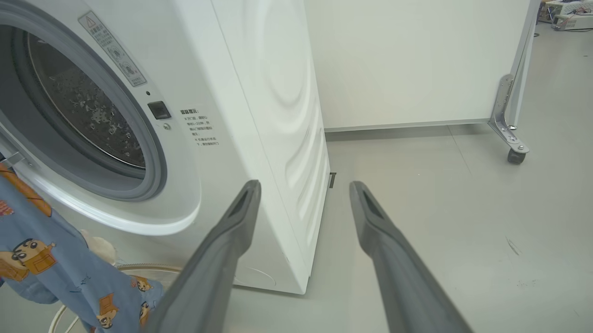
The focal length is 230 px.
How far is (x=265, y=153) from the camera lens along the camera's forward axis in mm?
318

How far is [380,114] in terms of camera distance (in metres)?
0.813

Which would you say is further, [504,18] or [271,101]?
[504,18]

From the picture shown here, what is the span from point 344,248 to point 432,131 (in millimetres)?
623

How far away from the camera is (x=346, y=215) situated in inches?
25.66

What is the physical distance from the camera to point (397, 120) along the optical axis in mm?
815

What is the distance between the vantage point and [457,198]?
0.616m

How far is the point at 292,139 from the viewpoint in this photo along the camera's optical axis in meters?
0.427

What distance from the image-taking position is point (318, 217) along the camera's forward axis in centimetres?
61.4

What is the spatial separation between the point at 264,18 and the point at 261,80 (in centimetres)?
9.5

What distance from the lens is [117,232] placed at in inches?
18.45

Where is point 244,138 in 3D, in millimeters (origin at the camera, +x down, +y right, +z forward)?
(-30, -57, 266)

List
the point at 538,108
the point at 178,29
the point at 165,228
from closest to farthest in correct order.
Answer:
the point at 178,29
the point at 165,228
the point at 538,108

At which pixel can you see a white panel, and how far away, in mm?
(408, 64), 699 mm

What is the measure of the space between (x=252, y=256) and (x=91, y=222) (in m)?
0.358

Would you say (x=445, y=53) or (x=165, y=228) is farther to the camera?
(x=445, y=53)

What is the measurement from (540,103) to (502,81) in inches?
16.37

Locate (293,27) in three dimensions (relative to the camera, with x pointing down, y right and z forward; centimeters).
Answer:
(-26.9, 0.2, 44.4)
